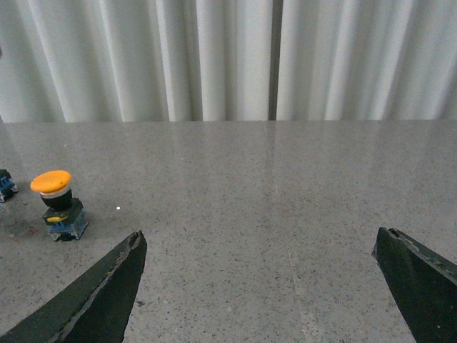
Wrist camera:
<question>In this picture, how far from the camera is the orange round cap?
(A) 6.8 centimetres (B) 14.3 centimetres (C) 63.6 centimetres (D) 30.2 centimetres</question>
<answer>D</answer>
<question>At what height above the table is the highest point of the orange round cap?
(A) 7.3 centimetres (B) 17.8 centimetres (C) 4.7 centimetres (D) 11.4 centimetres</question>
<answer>A</answer>
